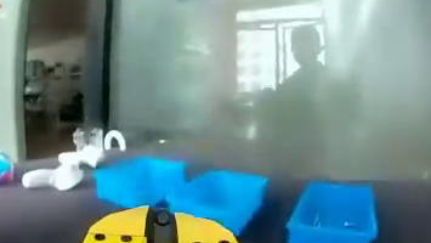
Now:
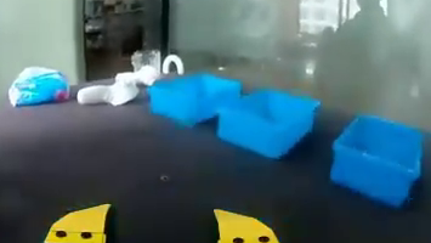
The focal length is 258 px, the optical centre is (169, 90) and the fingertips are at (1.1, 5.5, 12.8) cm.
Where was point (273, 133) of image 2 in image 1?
[225, 217]
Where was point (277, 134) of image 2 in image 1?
[229, 218]
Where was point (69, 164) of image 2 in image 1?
out of view
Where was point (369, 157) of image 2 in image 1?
[324, 230]
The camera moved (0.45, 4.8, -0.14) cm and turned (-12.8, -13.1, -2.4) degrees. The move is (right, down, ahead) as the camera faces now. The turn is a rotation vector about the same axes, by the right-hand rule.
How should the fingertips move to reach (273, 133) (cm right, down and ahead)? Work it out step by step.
Match in image 1: (225, 217)
Lens distortion: too large to triangulate
Estimated depth ≈ 31.6 cm
Right of the camera ≈ 13.7 cm
Down from the camera ≈ 5.6 cm
From the fingertips = (right, down, depth) - fingertips = (13.7, 5.6, 31.6) - (1.1, 5.5, 12.8) = (12.6, 0.1, 18.8) cm
Between the fingers? no
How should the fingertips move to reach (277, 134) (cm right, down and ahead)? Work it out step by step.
Match in image 1: (229, 218)
Lens distortion: too large to triangulate
Estimated depth ≈ 31.3 cm
Right of the camera ≈ 14.1 cm
Down from the camera ≈ 5.7 cm
From the fingertips = (right, down, depth) - fingertips = (14.1, 5.7, 31.3) - (1.1, 5.5, 12.8) = (13.0, 0.2, 18.5) cm
Between the fingers? no
